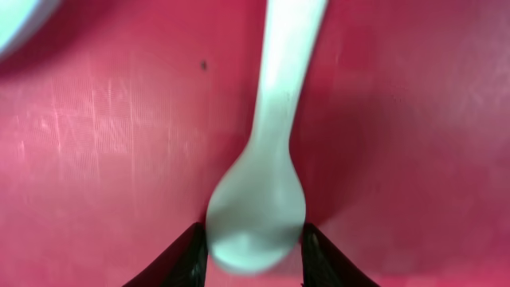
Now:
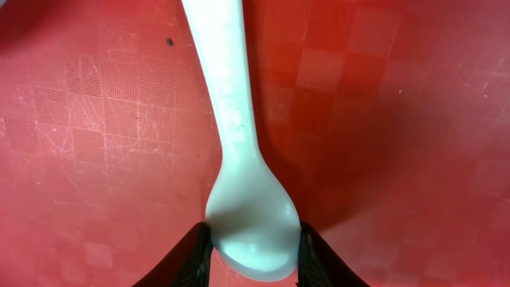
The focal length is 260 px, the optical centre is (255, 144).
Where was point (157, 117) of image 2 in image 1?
[187, 138]
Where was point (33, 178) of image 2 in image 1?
[52, 203]
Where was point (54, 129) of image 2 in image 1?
[78, 153]
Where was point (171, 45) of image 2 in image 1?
[205, 69]
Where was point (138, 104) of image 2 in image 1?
[169, 125]
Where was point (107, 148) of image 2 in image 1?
[134, 170]
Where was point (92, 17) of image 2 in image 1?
[124, 43]
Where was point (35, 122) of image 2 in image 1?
[58, 146]
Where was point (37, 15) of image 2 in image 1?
[66, 41]
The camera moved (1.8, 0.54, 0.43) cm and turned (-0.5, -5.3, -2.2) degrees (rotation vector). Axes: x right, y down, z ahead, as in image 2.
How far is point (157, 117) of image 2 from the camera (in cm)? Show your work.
Match in image 1: (187, 138)
Lens distortion: small
Corrected for the turn = (187, 138) rotated by (0.5, 5.3, 2.2) degrees = (212, 134)
Parallax in x = 212 - 157 = 55 px
Pixels from centre = 212 - 255 = -43 px
Depth = (focal length * move right - pixels from centre * move ahead) / parallax = (260 * 1.8 - (-43) * 0.43) / 55 = (468 - (-18.49)) / 55 = 486.49 / 55 = 8.8 cm
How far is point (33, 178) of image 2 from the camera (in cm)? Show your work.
Match in image 1: (52, 203)
Lens distortion: small
Corrected for the turn = (52, 203) rotated by (0.5, 5.3, 2.2) degrees = (87, 190)
Parallax in x = 87 - 33 = 54 px
Pixels from centre = 87 - 255 = -168 px
Depth = (focal length * move right - pixels from centre * move ahead) / parallax = (260 * 1.8 - (-168) * 0.43) / 54 = (468 - (-72.24)) / 54 = 540.24 / 54 = 10.0 cm
